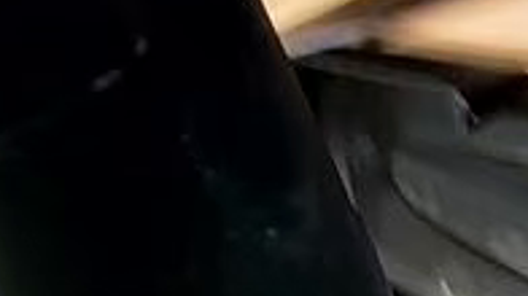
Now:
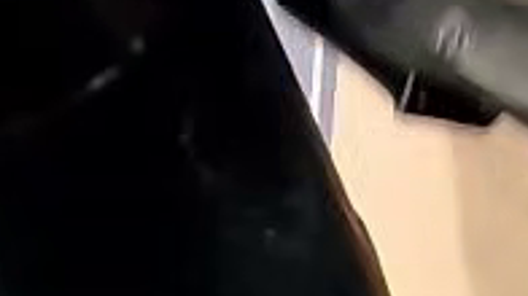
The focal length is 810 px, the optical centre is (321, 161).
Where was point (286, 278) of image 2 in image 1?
on the gripper
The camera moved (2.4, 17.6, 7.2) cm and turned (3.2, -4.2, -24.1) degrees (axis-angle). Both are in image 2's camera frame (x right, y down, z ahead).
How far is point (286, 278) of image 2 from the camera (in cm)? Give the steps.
Same point in image 1: it moves with the camera, so can't triangulate
Estimated depth ≈ 7.0 cm
